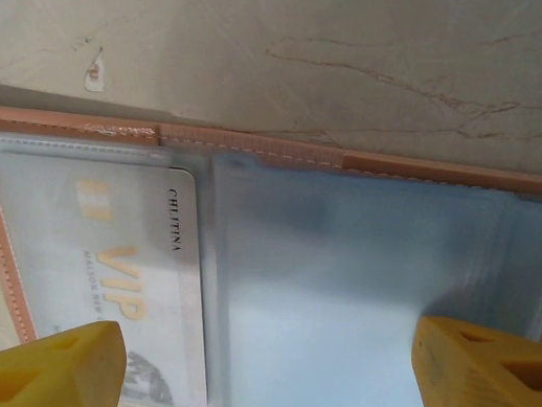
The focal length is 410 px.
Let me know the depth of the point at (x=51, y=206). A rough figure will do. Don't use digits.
one hundred thirteen millimetres

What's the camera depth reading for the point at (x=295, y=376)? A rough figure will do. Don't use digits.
one hundred nineteen millimetres

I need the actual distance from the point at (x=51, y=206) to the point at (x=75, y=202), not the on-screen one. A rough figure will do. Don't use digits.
nine millimetres

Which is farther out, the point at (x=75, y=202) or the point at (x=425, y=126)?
the point at (x=75, y=202)

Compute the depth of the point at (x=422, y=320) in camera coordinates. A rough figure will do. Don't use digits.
eighty-nine millimetres

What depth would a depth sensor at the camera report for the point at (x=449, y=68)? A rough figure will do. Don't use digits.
seventy-seven millimetres

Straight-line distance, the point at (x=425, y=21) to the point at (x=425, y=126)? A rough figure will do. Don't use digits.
twenty millimetres

